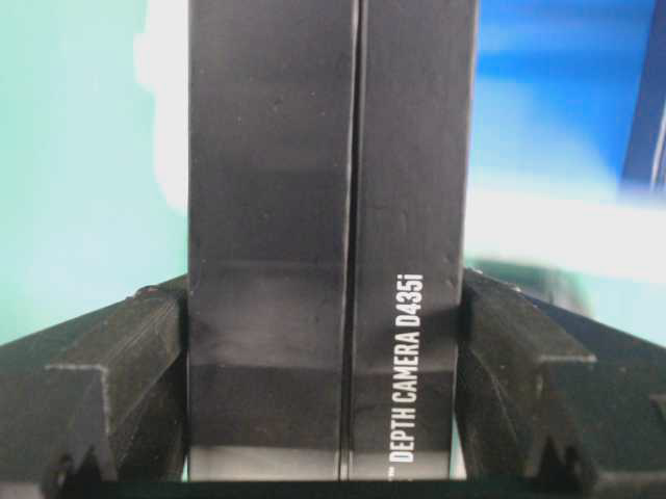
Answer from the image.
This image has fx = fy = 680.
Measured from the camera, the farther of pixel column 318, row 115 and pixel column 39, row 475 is pixel column 318, row 115.
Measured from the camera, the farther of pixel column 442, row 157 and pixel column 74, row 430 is pixel column 442, row 157.
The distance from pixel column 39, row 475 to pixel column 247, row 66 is 0.071 metres.
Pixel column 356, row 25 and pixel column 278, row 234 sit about 0.038 metres from each other.
